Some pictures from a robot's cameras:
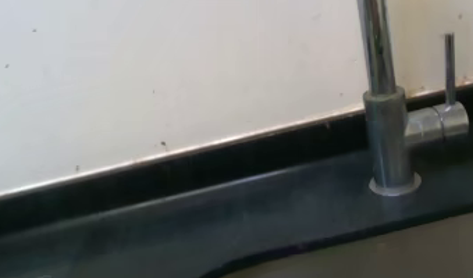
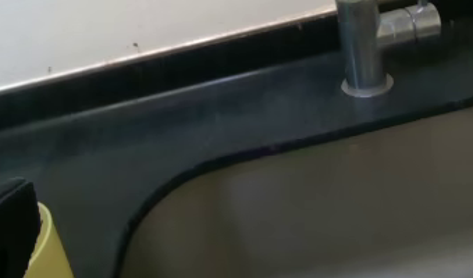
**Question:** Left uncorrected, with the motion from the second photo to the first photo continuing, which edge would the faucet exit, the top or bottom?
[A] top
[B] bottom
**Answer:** B

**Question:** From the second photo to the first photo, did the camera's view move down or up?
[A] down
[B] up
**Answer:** B

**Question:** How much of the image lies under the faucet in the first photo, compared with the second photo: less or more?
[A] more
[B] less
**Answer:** B

